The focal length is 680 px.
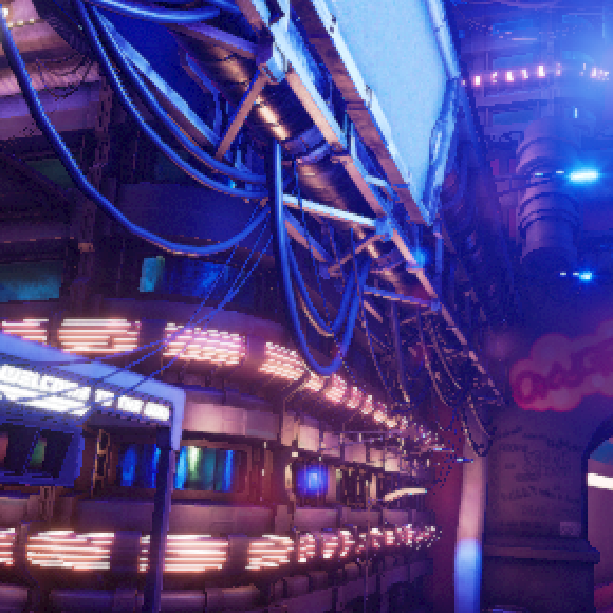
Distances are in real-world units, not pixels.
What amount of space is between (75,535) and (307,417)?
7.72m

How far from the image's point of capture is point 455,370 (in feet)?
78.9

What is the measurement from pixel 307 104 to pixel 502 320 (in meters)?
20.5

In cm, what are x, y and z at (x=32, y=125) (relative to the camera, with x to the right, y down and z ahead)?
(-719, -474, 1935)

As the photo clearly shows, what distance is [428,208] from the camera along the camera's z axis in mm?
12129

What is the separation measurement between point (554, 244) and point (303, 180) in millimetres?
21937

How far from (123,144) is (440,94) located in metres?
9.36

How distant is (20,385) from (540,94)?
4745 cm

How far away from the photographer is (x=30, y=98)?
710 centimetres

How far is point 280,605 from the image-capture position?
1647 cm

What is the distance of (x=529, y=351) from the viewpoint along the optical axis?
33678 mm

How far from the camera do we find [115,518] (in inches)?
596

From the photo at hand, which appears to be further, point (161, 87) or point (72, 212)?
point (72, 212)

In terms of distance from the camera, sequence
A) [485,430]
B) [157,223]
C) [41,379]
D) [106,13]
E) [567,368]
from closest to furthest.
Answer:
1. [41,379]
2. [106,13]
3. [157,223]
4. [485,430]
5. [567,368]

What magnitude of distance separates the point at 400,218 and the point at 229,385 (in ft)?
19.7

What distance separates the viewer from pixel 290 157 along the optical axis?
423 inches

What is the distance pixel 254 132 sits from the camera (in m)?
10.7

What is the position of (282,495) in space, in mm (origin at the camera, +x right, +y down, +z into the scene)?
(-559, 4905, 17203)

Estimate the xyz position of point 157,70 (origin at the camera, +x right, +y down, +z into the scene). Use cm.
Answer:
(-204, -329, 1010)

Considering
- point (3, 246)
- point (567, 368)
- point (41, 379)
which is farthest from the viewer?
point (567, 368)

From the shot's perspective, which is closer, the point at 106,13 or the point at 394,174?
the point at 106,13

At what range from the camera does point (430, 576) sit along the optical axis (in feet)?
112

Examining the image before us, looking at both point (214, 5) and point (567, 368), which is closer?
point (214, 5)
